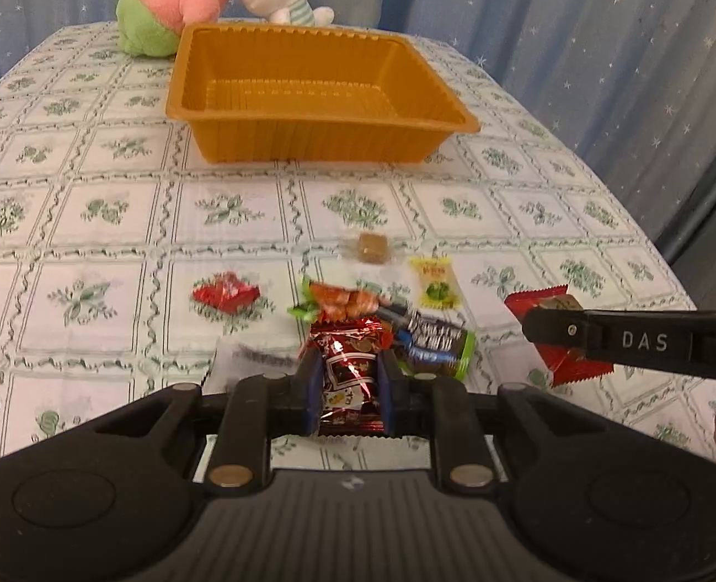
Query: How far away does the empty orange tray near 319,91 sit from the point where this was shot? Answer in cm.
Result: 44 cm
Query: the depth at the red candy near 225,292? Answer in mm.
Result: 231 mm
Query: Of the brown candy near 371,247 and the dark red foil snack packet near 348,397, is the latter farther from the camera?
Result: no
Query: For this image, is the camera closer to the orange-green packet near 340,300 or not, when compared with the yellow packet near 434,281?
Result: yes
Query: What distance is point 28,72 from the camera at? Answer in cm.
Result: 37 cm
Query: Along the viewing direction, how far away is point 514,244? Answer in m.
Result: 0.35 m
